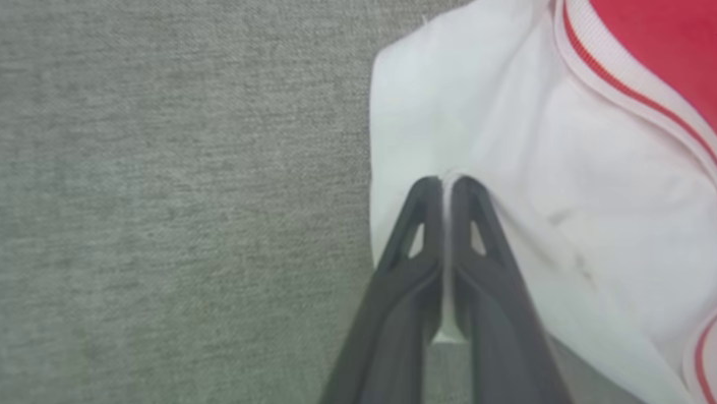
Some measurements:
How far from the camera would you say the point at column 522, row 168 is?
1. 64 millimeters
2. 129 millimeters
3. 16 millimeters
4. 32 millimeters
2
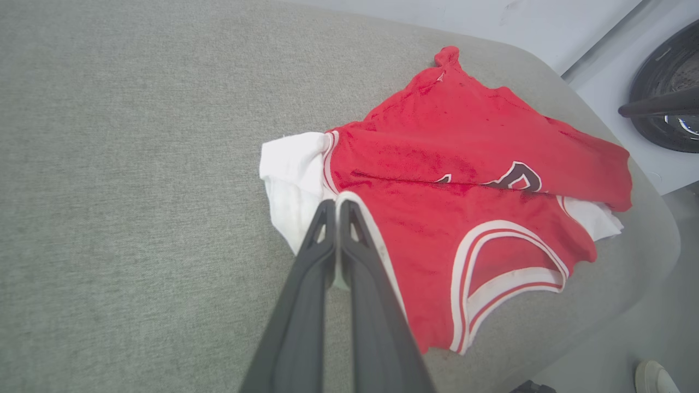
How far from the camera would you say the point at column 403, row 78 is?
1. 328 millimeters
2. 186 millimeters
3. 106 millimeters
1
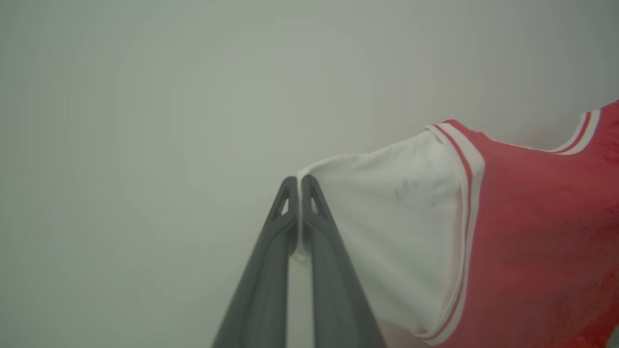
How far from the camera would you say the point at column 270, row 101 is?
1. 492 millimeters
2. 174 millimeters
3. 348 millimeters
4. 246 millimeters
3
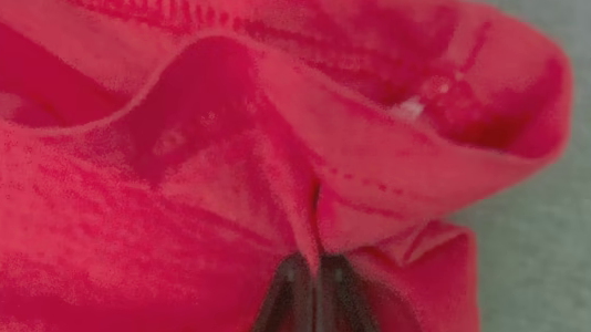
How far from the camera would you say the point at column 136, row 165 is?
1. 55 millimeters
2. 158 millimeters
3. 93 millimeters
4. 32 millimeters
3
